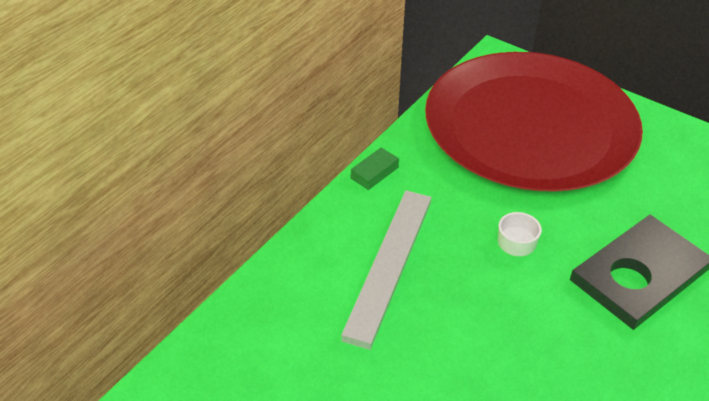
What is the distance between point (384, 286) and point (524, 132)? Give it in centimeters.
32 cm
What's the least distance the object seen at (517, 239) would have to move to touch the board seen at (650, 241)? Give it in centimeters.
5 cm
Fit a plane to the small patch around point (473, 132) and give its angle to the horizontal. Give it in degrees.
0°
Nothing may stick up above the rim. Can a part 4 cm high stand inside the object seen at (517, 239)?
no
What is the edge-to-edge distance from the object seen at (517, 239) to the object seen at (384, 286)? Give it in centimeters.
9 cm
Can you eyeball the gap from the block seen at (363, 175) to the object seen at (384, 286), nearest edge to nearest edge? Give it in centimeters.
4 cm
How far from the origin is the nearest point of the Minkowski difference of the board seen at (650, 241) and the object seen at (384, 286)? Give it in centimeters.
17 cm
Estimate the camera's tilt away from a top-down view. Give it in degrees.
45°
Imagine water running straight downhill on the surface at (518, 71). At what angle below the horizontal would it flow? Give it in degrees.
21°
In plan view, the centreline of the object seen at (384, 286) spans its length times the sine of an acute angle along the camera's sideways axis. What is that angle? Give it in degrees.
19°
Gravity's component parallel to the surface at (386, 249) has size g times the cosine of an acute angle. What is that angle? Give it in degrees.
90°
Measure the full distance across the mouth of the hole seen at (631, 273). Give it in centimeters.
4 cm
